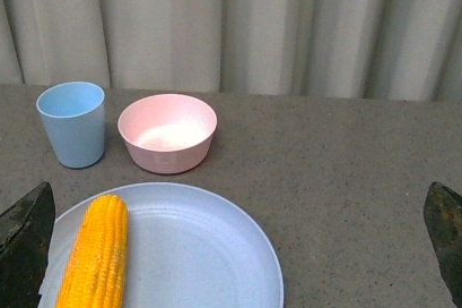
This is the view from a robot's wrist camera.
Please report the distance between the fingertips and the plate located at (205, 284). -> 32.6 cm
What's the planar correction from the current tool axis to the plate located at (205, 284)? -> 0.1 cm right, 27.2 cm down
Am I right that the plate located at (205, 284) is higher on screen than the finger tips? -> no
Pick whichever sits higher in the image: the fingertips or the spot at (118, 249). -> the fingertips
